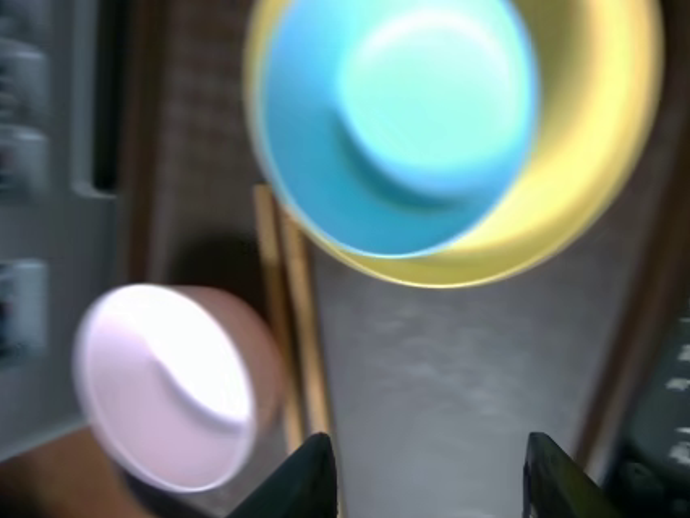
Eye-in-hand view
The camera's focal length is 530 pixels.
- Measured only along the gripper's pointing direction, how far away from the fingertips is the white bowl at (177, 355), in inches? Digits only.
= 8.4
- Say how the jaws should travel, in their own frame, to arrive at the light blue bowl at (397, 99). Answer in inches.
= 0.5 to the left, 1.9 up and 7.8 forward
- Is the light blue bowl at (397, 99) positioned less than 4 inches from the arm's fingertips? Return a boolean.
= False
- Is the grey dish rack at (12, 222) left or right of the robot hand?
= left
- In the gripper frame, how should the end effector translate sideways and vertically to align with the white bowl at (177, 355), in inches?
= 6.2 to the left and 4.3 down
